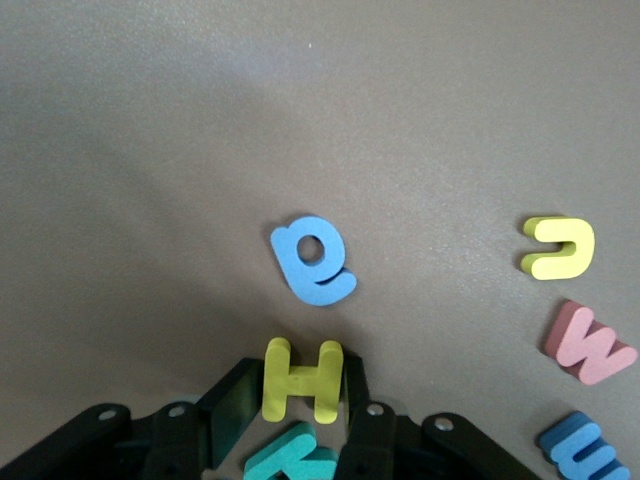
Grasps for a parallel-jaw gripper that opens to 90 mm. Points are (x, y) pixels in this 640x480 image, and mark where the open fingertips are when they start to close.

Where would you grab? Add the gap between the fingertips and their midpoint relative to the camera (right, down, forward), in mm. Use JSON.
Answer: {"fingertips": [[254, 280], [371, 236]], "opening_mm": 46, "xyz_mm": [-4, 5, 143]}

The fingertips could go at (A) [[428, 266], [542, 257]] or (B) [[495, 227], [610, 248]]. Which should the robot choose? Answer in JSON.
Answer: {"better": "B", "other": "finger_hits_object"}

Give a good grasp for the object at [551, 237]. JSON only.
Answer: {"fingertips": [[496, 247], [608, 244]]}

